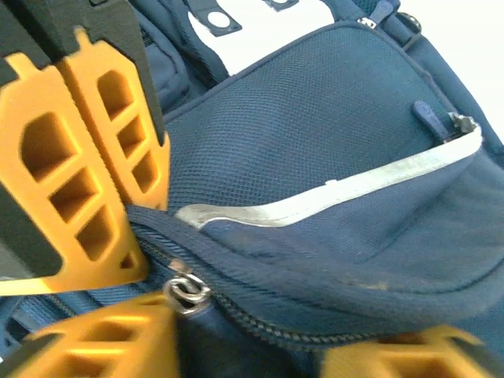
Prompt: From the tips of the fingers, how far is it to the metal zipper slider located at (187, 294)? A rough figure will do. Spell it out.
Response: thirty millimetres

